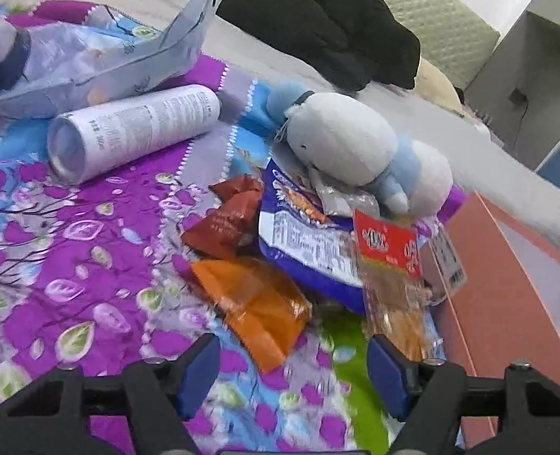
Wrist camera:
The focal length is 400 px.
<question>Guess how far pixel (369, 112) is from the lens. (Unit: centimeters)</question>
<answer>roughly 45.7 cm</answer>
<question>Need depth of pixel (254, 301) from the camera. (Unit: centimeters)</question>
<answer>roughly 27.4 cm</answer>
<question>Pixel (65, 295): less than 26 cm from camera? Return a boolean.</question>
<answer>true</answer>
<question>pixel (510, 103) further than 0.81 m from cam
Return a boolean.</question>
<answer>true</answer>
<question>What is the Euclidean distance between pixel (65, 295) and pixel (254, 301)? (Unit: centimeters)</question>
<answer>roughly 12.9 cm</answer>
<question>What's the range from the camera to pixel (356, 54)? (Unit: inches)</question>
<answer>roughly 33.0 in</answer>
